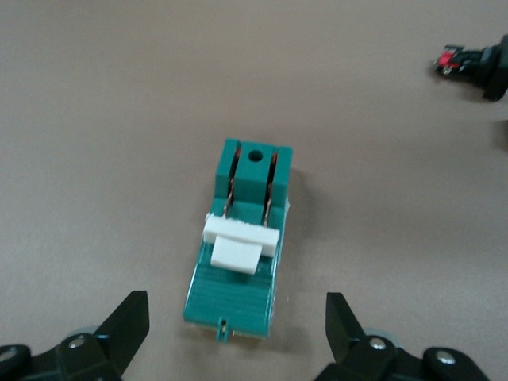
Say how the jaws should travel, in their own frame, to arrive at the cream-white toggle at (238, 244). Round it. Answer: 0 cm right, 4 cm up and 1 cm back, relative to the hand.
